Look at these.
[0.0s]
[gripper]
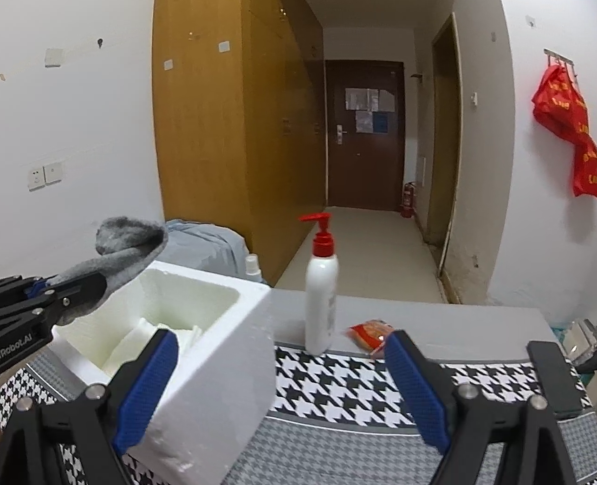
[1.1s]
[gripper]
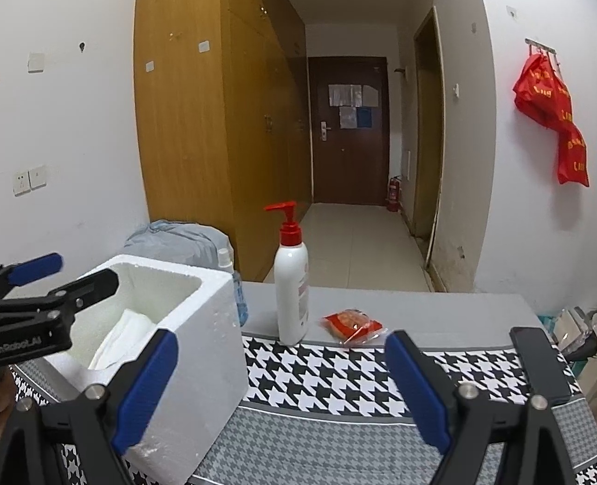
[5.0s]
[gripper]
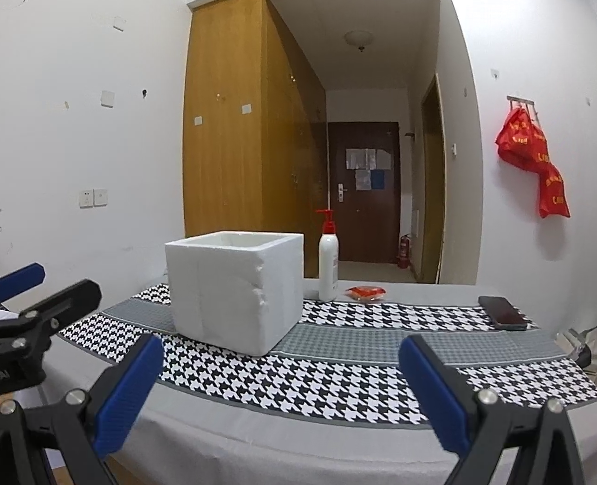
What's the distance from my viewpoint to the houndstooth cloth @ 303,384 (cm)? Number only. 33
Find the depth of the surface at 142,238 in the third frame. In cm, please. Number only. 146
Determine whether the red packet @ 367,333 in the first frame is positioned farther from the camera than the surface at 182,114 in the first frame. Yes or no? No.
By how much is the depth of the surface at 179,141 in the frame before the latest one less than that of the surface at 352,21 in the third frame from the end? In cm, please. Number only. 144
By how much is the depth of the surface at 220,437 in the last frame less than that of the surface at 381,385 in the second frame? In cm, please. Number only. 9
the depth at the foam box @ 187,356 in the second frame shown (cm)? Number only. 20
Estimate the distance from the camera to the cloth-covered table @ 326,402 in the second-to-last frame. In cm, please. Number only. 29
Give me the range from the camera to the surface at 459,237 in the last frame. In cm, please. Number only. 170
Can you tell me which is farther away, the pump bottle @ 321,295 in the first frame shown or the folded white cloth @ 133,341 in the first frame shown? pump bottle
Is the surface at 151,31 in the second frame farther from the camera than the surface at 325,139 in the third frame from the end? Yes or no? No.
